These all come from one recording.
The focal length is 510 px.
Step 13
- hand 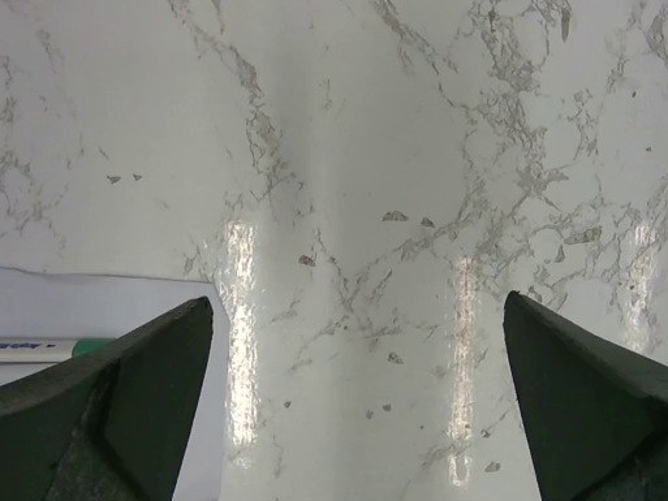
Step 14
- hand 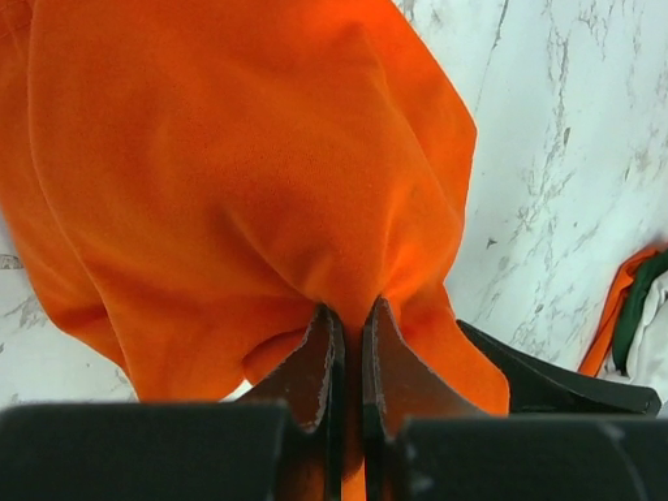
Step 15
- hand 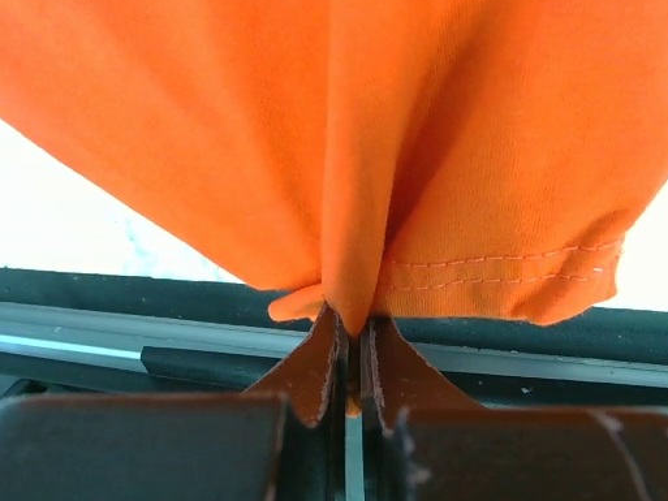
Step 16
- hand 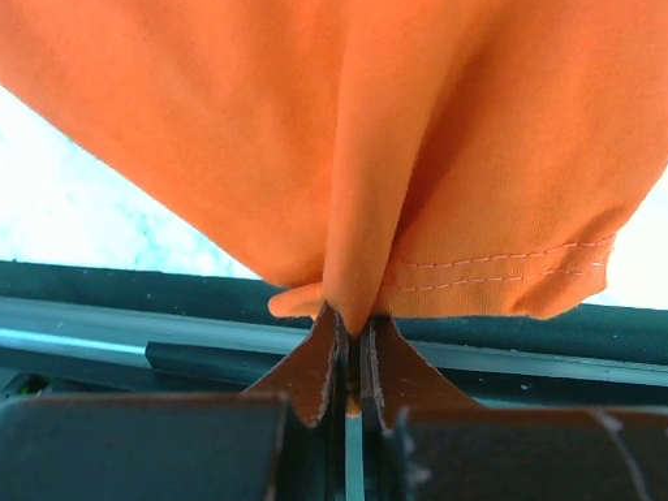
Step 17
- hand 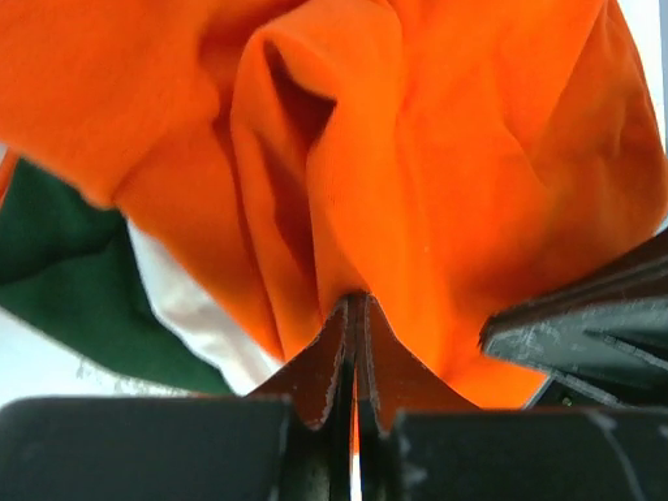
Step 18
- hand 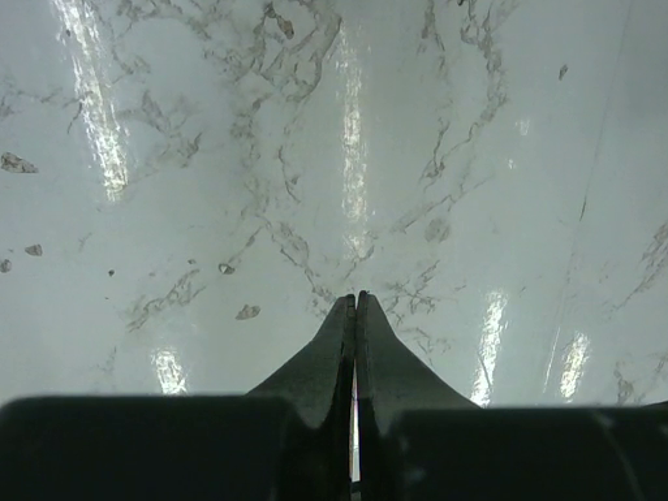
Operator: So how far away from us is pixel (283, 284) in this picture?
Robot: Maybe 228 millimetres.
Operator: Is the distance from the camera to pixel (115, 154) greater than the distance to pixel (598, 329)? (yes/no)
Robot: No
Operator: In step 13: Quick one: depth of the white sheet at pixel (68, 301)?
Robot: That's 317 millimetres.
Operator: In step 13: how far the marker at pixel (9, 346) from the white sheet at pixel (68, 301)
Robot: Roughly 42 millimetres in a straight line.
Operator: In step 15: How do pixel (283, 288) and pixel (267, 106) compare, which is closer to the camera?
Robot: Pixel (267, 106) is closer to the camera.
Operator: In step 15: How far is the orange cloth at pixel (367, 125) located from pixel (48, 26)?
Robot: 78 millimetres
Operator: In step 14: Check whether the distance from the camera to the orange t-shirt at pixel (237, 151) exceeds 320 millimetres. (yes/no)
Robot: No
